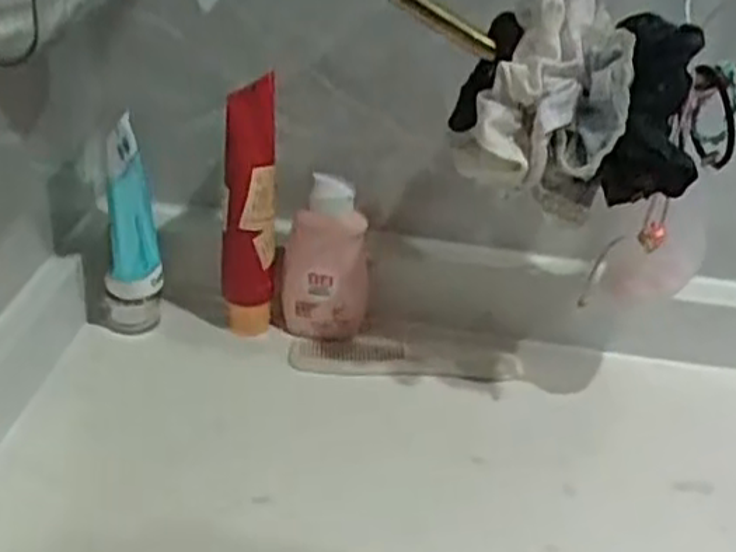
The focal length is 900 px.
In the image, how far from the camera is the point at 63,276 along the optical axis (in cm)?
55.4

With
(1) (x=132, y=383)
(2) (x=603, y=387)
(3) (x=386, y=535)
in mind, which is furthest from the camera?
(2) (x=603, y=387)

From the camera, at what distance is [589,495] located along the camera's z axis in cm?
50.7

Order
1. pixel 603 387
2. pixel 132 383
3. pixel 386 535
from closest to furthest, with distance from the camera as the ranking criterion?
1. pixel 386 535
2. pixel 132 383
3. pixel 603 387

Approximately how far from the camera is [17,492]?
0.461m

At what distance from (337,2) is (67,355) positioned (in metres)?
0.275

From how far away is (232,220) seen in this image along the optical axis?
559 millimetres

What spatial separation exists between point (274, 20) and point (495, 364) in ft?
0.860

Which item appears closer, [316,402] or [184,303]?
[316,402]

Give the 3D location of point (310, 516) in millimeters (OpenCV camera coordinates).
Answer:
(-30, 124, 467)

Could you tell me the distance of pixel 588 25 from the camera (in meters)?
0.452

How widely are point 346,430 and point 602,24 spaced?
0.870 feet

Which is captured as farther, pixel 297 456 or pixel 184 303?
pixel 184 303

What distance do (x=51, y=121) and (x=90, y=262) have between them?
0.102 m

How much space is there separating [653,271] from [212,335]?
0.282m

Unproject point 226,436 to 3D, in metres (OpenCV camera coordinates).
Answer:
(-0.079, 0.090, 0.507)

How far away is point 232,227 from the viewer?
0.562 m

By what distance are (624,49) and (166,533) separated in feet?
1.066

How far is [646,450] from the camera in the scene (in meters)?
0.543

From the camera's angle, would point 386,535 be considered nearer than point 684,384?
Yes

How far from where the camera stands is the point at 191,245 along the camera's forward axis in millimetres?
620

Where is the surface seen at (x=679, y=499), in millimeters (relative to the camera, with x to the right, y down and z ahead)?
(175, 126, 507)

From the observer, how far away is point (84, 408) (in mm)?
517
